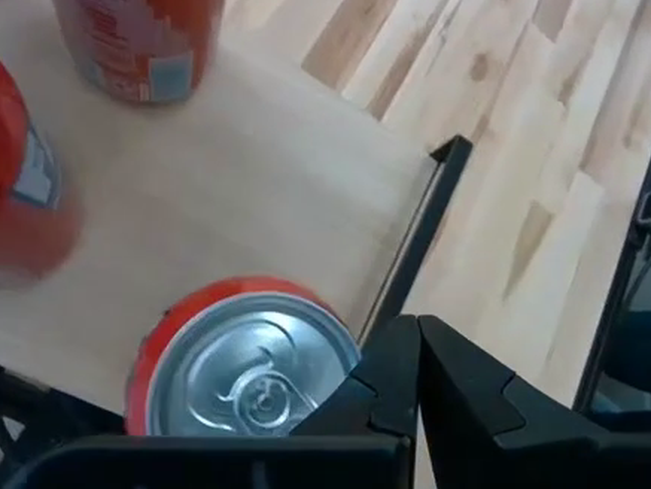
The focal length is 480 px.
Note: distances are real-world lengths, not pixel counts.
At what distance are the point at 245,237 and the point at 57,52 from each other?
119mm

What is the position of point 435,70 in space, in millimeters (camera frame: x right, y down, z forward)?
(112, -174, 479)

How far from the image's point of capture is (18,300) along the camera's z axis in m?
0.216

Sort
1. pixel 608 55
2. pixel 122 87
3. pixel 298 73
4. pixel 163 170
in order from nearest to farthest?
1. pixel 122 87
2. pixel 163 170
3. pixel 298 73
4. pixel 608 55

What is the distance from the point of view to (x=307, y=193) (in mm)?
262

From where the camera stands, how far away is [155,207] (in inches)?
9.39

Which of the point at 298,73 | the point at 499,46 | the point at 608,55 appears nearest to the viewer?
the point at 298,73

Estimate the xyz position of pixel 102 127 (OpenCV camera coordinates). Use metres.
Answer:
(-0.103, -0.054, 0.237)

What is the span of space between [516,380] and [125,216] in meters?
0.207

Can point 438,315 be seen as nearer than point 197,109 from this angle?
No

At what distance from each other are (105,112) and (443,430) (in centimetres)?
22.1

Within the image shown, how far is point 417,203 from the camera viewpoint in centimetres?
28.1

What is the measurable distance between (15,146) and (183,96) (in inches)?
4.83

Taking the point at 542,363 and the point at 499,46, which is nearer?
the point at 542,363

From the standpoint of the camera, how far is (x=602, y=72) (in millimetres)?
555

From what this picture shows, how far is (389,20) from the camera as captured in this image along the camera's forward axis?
1.547 ft

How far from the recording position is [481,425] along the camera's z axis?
59 mm

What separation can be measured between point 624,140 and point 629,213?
0.091m

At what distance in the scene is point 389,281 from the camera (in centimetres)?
23.9

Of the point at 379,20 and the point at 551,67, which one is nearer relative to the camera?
the point at 379,20

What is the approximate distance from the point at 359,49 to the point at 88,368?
36.1 cm

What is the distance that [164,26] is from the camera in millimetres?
176

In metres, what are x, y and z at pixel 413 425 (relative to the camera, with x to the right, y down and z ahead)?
(0.011, 0.023, 0.060)
